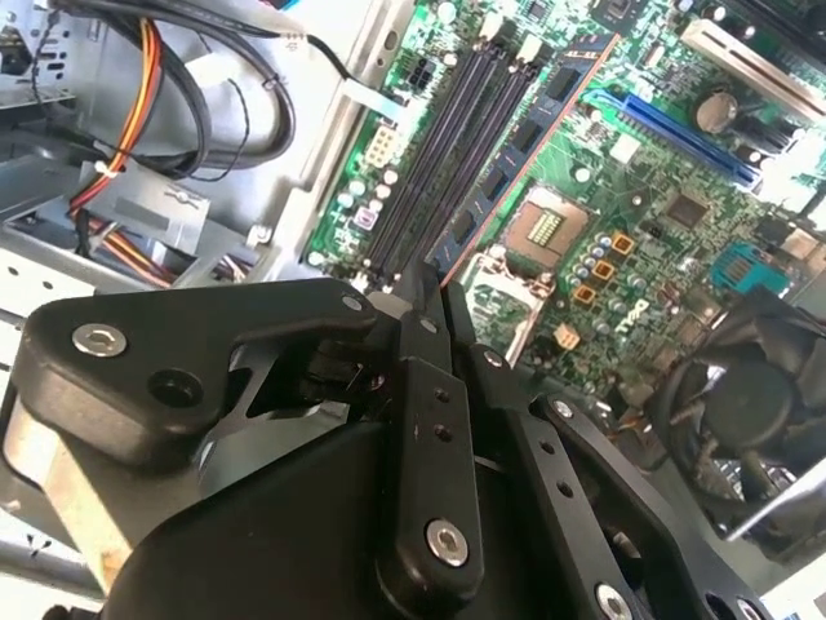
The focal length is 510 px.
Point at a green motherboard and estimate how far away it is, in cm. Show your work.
Location: (664, 200)
Endpoints: (386, 78), (813, 277)
Apparent span = sqrt((813 - 386)^2 + (277 - 78)^2) = 471 px
Physical span: about 25.2 cm
Depth = focal length * physical span / apparent span = 510 * 25.2 / 471 = 27.3 cm
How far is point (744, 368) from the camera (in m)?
0.248
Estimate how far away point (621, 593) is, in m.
0.066
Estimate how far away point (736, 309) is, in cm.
26.6
